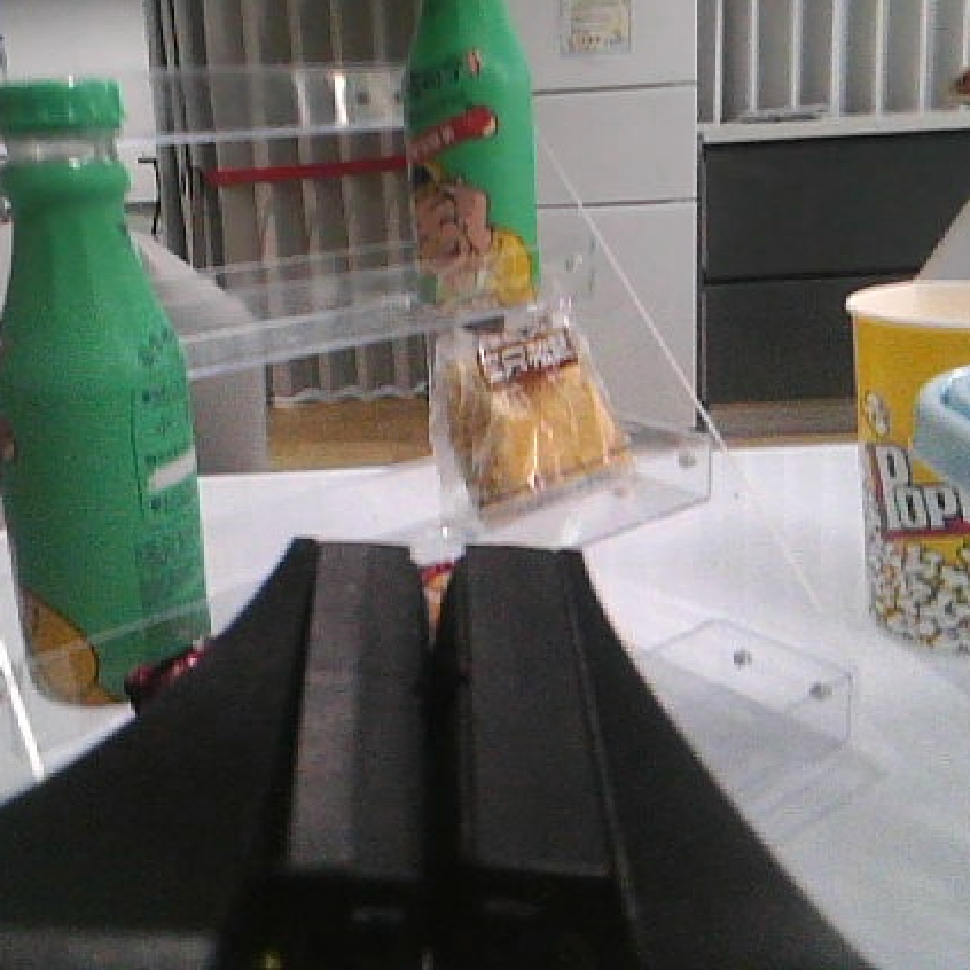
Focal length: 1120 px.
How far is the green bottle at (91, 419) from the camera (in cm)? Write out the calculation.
Real span ≈ 20.2 cm
Edges: (52, 84), (124, 694)
Span in the image = √((124 − 52)² + (694 − 84)²) = 614 px
Distance from the camera = focal length × real span / span in the image = 1120 × 20.2 / 614 = 36.8 cm
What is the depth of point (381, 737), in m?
0.085
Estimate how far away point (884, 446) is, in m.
0.591
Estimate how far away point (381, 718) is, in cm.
8.7
